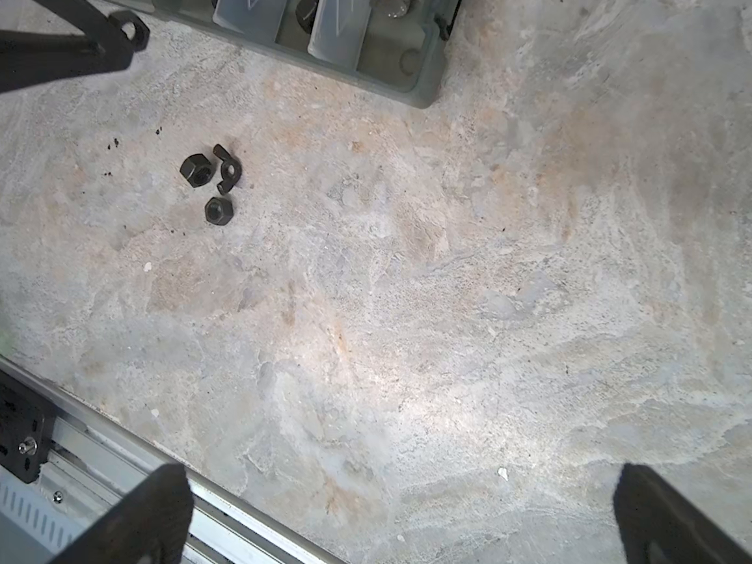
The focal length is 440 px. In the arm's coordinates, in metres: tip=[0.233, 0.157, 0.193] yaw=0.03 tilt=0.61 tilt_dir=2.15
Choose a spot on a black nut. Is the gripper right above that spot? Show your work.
Black nut: pixel (198, 168)
Where the gripper would land: (498, 339)
Gap right in the image ≈ -0.214 m
Gap up in the image ≈ 0.109 m
Image right, in the arm's axes = (cos(yaw), sin(yaw)) = (cos(0.03), sin(0.03)) = (1.000, 0.030)
Image up, in the arm's axes = (-sin(yaw), cos(yaw)) = (-0.030, 1.000)
Move = gap right * image right + gap up * image up = -0.214 * (1.000, 0.030) + 0.109 * (-0.030, 1.000) = (-0.217, 0.103) m
New position = tip + move = (0.233, 0.157) + (-0.217, 0.103) = (0.016, 0.260) m
Length of the move = sqrt((-0.217)^2 + 0.103^2) = 0.240 m
Lined up (within 0.02 m)? 0.240 >= 0.02, so no
